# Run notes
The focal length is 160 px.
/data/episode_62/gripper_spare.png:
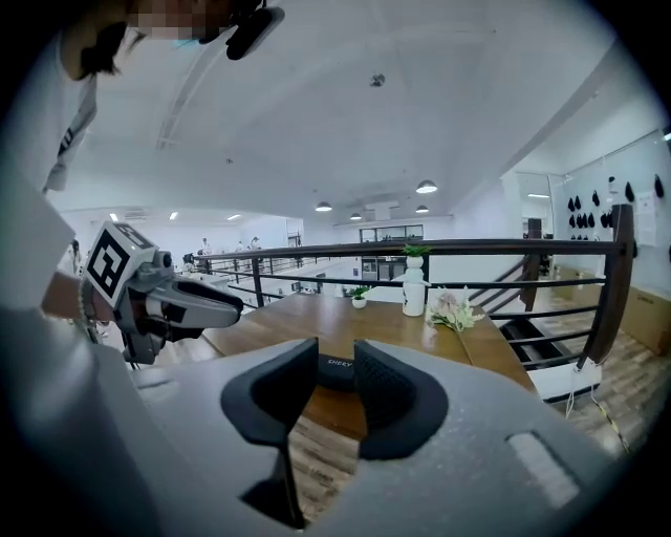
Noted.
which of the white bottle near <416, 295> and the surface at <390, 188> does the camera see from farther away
The surface at <390, 188>
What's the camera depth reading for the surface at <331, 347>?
1.3 ft
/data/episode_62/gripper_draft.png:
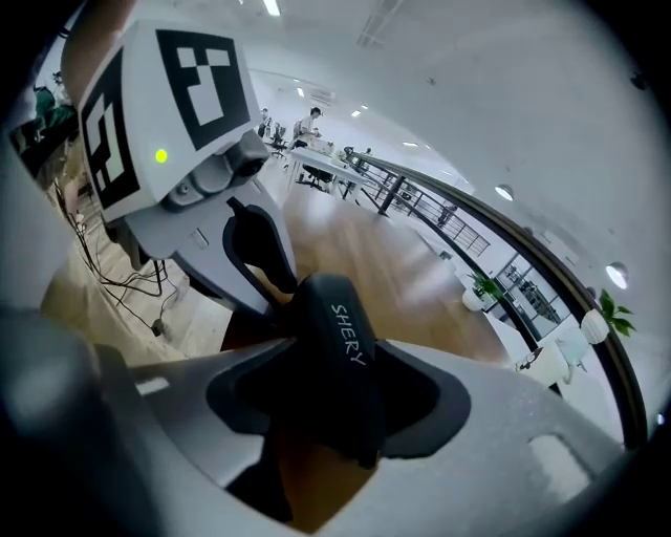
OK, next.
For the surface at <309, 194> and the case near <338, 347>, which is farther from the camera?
The surface at <309, 194>
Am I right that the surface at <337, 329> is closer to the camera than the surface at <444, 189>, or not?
Yes
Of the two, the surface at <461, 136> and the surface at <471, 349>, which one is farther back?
The surface at <461, 136>
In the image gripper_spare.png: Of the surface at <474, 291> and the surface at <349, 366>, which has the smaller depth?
The surface at <349, 366>
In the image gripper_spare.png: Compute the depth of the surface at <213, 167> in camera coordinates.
8.0 ft
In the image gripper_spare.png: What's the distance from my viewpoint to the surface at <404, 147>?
9.3 ft
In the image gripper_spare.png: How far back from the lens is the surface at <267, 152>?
9.5 ft
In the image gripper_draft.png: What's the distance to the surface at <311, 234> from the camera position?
1.0 ft
